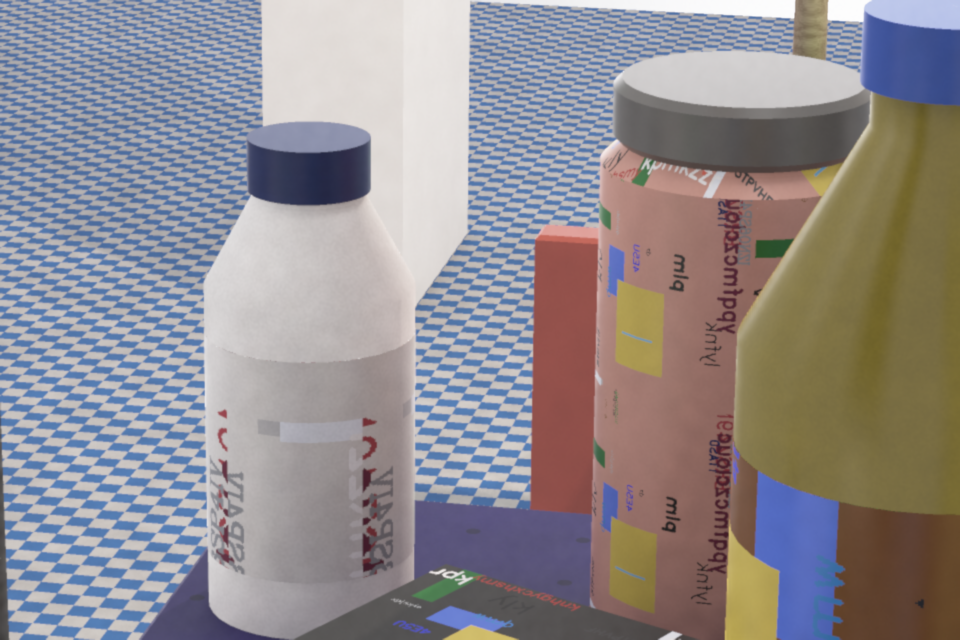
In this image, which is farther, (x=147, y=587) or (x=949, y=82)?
(x=147, y=587)

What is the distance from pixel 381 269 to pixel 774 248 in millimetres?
102

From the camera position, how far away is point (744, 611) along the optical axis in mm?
556

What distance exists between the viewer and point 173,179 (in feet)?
13.666

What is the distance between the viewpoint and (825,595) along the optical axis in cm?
53.8

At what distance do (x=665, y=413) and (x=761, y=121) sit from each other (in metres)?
0.073

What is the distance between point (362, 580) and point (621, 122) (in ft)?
0.440

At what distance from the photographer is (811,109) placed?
0.697 metres

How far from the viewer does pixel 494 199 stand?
13.416 ft

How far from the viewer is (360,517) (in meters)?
0.757

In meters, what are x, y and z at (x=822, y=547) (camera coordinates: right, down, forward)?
(0.059, 0.039, 0.536)

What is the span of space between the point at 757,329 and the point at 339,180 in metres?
0.215

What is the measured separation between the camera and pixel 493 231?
394.6 cm

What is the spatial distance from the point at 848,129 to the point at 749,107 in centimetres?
2.5

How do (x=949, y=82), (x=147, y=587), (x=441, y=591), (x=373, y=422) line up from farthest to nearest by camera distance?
1. (x=147, y=587)
2. (x=373, y=422)
3. (x=441, y=591)
4. (x=949, y=82)

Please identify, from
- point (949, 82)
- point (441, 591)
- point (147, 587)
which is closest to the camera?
point (949, 82)

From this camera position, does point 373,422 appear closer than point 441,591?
No

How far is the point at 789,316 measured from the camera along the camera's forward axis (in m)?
0.538

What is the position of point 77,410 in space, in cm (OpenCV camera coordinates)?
(-42.5, 9.5, 328.7)

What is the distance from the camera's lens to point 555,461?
2747 mm

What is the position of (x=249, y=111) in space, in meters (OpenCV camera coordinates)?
(-0.335, -0.303, 4.524)

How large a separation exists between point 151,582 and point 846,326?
2357mm

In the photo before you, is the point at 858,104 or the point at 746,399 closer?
the point at 746,399
